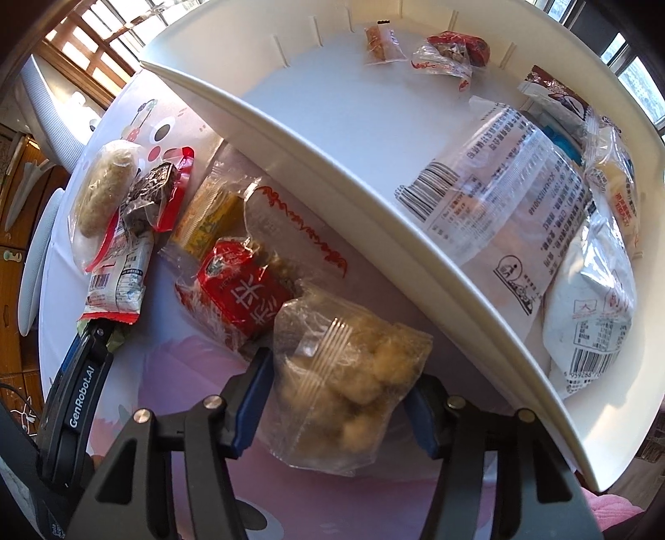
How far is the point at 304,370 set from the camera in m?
0.091

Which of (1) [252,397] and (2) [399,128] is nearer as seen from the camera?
(1) [252,397]

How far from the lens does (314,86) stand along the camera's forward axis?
12.5cm

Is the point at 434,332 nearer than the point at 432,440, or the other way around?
the point at 432,440

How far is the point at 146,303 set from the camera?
132 mm

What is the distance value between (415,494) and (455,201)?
17.2 centimetres

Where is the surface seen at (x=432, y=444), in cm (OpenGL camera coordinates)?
(3.0, -4.8, -6.2)

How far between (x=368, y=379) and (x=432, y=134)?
0.131 metres

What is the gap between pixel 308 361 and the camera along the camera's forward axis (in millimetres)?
92

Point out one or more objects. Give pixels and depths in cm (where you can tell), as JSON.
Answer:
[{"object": "yellow packet", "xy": [207, 216], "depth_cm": 12.3}, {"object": "large clear barcode bag", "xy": [503, 195]}, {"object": "white bin", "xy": [324, 158]}, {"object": "white bag", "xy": [589, 315]}, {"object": "red bag", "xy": [241, 295], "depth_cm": 11.0}]

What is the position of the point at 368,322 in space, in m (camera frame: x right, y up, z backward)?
(0.013, -0.014, -0.093)

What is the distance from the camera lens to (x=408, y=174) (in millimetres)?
117

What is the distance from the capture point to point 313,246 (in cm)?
12.4

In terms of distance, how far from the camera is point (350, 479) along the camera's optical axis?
0.382 feet

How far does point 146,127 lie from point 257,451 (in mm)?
263

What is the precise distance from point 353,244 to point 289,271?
0.108 feet

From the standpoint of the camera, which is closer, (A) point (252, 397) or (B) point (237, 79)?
(A) point (252, 397)

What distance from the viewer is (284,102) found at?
127 mm
